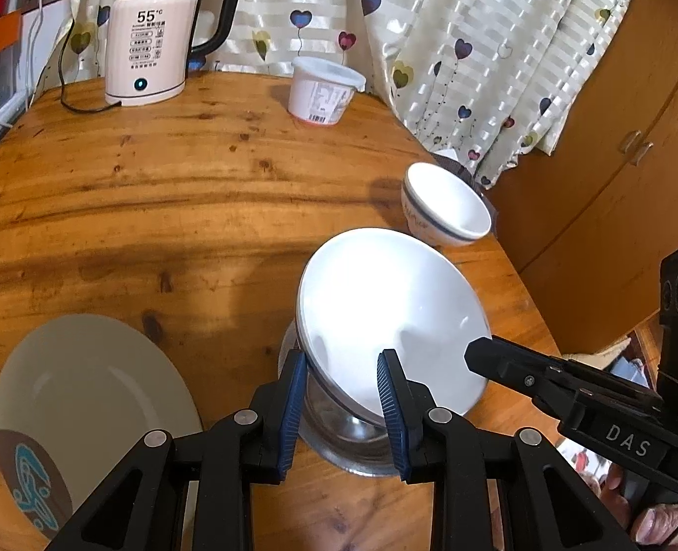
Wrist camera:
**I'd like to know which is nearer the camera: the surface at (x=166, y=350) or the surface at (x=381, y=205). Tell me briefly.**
The surface at (x=166, y=350).

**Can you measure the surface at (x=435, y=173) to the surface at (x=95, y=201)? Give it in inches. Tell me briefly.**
I get 14.8 inches.

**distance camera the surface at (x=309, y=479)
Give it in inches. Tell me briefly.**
6.4 inches or so.

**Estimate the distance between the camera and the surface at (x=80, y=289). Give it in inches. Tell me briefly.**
I'd estimate 6.8 inches.

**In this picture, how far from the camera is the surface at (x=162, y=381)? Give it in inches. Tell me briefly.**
Close to 5.5 inches.

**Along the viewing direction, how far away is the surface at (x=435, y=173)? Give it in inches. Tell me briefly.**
It's roughly 13.3 inches from the lens.

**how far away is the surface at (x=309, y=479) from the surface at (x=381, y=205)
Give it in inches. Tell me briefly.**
Around 11.8 inches.

